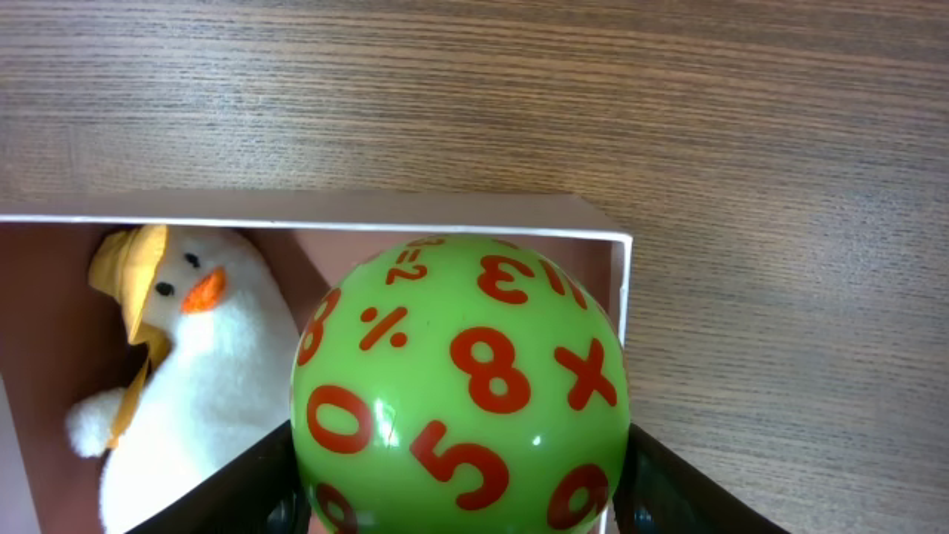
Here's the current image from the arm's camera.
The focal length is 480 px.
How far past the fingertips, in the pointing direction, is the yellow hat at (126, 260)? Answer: 8.4cm
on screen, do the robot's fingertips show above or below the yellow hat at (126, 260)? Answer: below
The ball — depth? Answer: 6.9cm
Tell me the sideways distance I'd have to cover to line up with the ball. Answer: left by 0.1cm
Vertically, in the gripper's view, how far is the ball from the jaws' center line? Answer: up by 2.4cm
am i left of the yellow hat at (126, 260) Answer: no
